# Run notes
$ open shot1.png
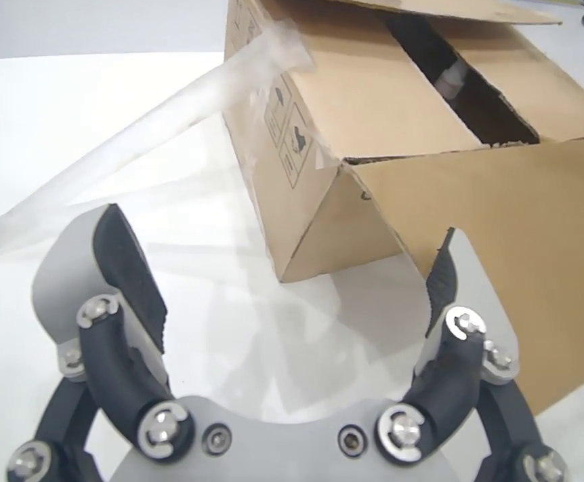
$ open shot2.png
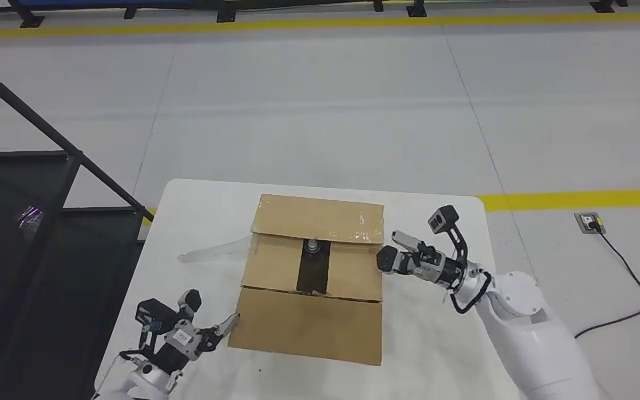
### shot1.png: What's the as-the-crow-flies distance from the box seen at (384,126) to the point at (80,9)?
about 193.8 cm

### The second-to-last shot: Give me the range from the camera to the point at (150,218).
about 29.6 cm

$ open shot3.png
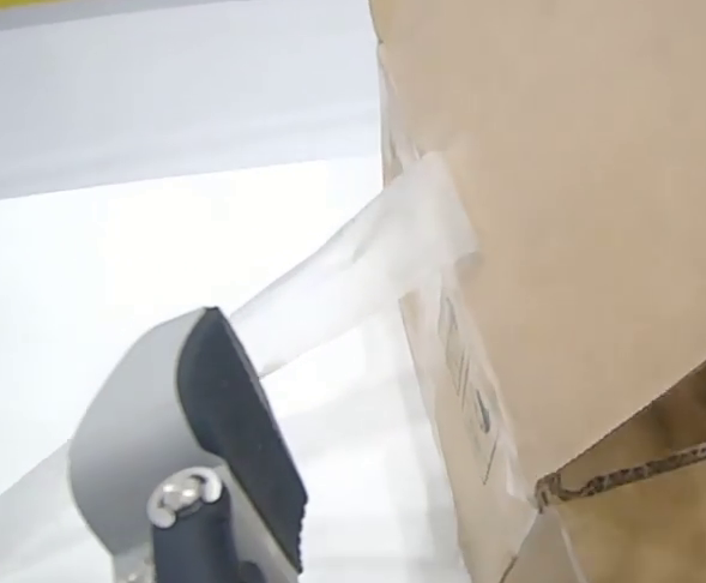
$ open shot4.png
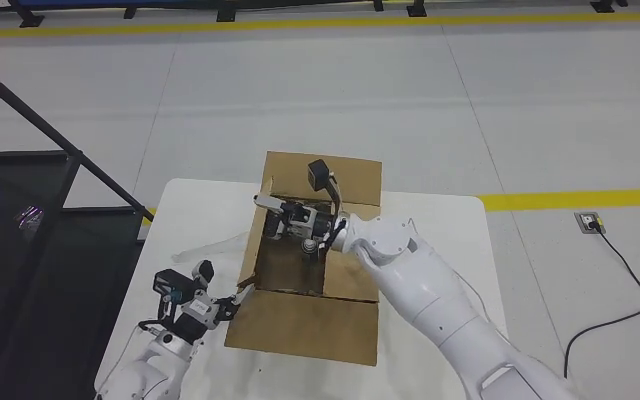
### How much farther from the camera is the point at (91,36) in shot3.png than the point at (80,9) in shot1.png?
51.0 cm

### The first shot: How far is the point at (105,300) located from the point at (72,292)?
about 1.0 cm

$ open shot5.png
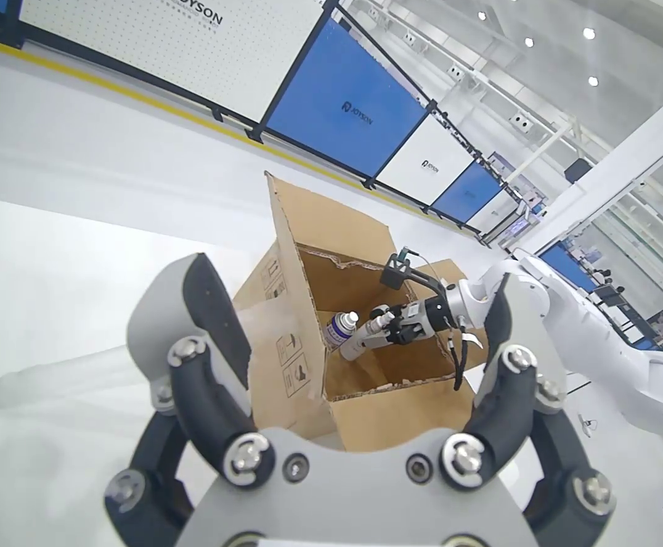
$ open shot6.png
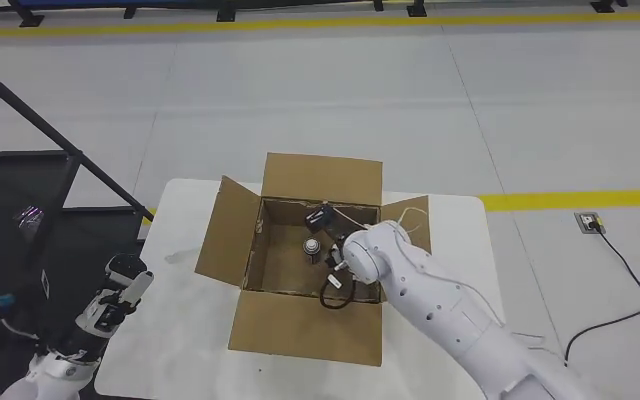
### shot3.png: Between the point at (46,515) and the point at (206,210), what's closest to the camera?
the point at (46,515)

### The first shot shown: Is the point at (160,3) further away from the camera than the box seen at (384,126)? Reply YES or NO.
YES

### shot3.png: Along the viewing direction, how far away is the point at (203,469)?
about 9.3 cm

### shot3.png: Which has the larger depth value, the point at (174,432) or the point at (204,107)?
the point at (204,107)

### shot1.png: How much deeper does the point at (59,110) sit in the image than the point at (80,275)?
about 24.5 cm

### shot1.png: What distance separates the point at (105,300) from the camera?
about 8.6 cm

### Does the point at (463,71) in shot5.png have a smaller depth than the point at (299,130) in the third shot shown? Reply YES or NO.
NO

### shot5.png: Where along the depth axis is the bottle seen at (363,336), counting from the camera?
about 50.1 cm

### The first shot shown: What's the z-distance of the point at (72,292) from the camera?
about 8.6 cm

